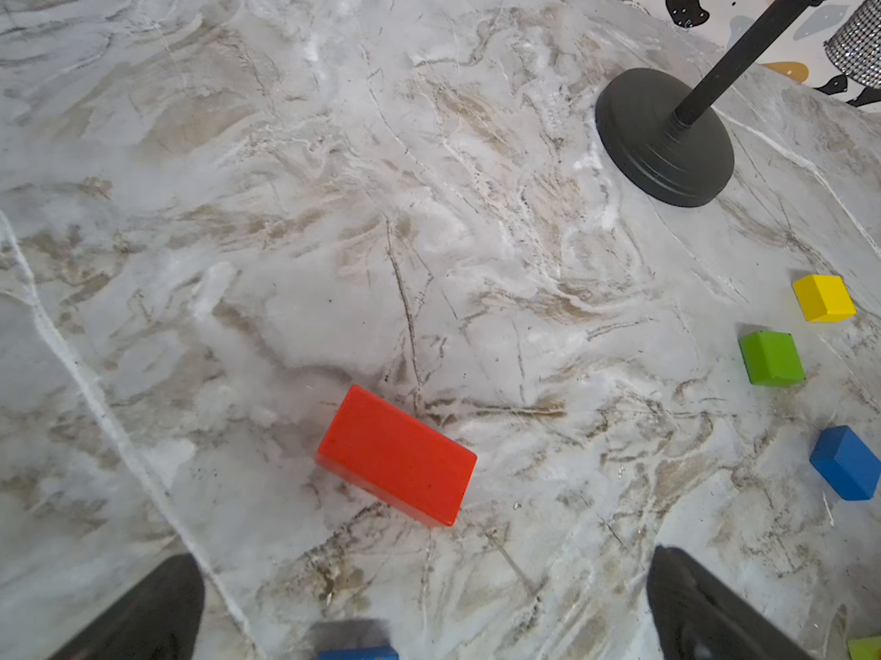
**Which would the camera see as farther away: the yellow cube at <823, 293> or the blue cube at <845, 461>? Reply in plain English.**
The yellow cube is the more distant one.

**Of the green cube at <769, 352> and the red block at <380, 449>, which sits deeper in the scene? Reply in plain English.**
The green cube is further away.

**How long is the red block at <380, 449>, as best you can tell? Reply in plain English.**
Looks like 2.3 in.

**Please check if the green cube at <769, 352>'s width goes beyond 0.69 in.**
Yes.

